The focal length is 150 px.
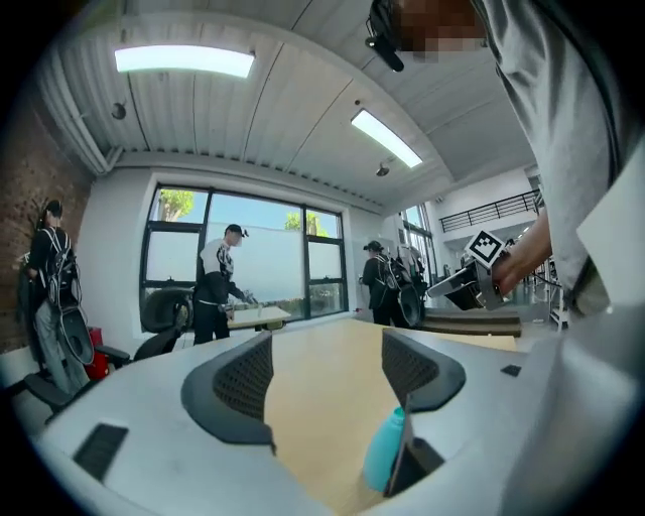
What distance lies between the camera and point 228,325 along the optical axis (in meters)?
1.165

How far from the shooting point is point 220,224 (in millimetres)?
2116

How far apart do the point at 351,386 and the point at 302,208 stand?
2.951 meters

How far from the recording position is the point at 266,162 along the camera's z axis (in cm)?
210.4

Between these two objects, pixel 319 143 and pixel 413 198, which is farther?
pixel 413 198

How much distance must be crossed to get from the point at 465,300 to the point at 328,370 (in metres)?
0.469

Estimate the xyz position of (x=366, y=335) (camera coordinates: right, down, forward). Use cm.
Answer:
(21.8, 42.2, 75.5)

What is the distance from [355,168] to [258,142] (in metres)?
1.593

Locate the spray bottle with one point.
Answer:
(383, 449)

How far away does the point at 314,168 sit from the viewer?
236.2 cm

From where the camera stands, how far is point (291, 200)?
2.752m

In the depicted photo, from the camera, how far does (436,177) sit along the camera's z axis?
2462mm

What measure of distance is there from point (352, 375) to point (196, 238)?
2554 mm

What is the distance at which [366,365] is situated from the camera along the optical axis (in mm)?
465

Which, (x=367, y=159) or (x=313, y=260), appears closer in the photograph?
(x=367, y=159)

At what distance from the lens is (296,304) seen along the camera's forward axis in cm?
264.4

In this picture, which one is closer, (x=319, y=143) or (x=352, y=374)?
(x=352, y=374)

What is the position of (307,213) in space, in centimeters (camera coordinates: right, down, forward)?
(-37.4, -91.1, 305.3)
